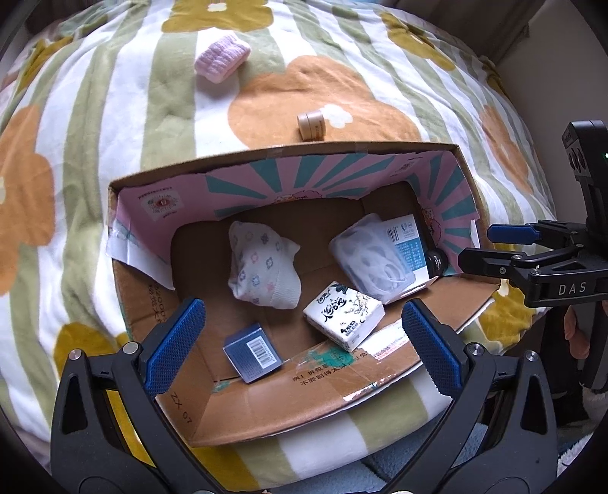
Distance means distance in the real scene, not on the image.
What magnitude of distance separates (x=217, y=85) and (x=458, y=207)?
369mm

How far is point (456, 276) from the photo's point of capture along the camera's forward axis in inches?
10.11

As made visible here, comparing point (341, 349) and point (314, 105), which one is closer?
point (341, 349)

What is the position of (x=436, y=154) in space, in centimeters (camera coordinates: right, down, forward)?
(15.6, -10.5, 22.4)

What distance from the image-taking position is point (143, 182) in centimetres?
12.4

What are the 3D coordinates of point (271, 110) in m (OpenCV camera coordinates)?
(-0.040, -0.186, 0.281)

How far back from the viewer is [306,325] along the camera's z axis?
9.55 inches

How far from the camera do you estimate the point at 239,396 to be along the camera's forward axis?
17.5 cm

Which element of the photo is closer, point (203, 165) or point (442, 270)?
point (203, 165)

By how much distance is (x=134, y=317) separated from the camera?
12.1 cm

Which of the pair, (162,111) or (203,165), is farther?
(162,111)

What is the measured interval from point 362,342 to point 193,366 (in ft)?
0.54

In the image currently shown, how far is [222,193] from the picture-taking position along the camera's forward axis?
178mm

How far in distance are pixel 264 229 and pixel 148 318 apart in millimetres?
127

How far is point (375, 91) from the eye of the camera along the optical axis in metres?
0.33

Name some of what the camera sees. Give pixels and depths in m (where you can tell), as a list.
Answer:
- beige round jar (312, 125): 0.259 m
- white-blue carton (409, 243): 0.258 m
- wall (550, 57)
- tissue pack (344, 313): 0.214 m
- open cardboard box (323, 395)
- striped flower blanket (113, 151): 0.211 m

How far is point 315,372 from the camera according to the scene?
0.614ft

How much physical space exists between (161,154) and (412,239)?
322mm
